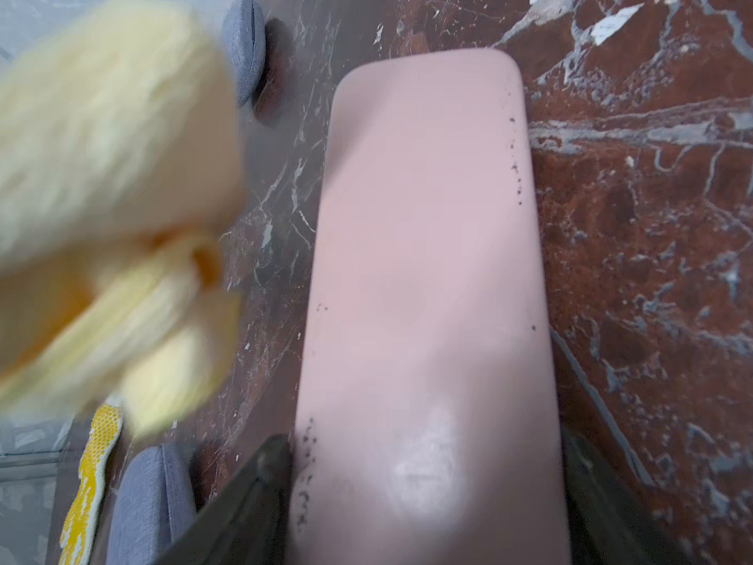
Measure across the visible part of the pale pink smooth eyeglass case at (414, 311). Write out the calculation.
Real size: about 6.5 cm
Opposite edges: (308, 311), (546, 311)
Size in pixels = 546 - 308 = 238 px
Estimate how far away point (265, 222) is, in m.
0.286
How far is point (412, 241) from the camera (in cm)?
10.5
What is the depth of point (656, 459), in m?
0.090
